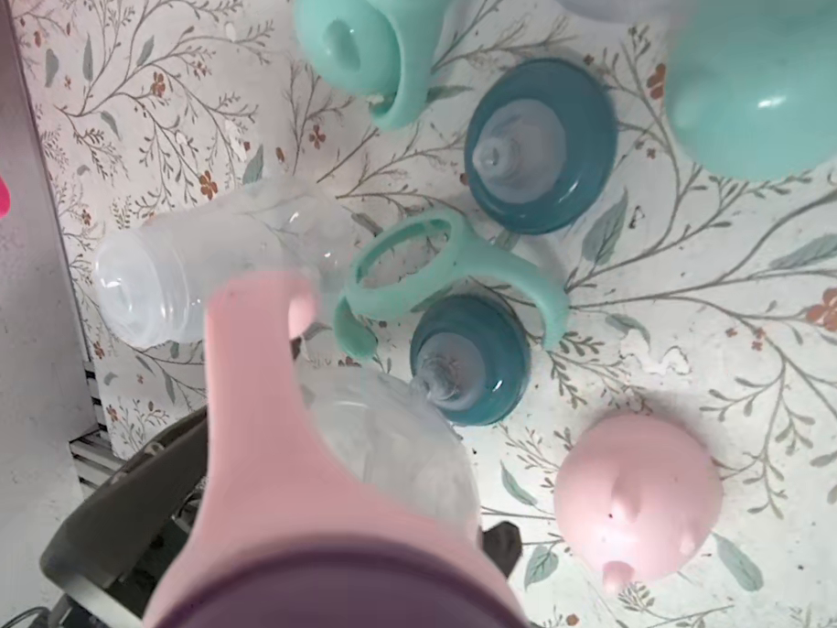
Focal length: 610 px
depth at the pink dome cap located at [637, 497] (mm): 254
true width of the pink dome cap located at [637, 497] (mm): 71
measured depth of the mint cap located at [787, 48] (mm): 179
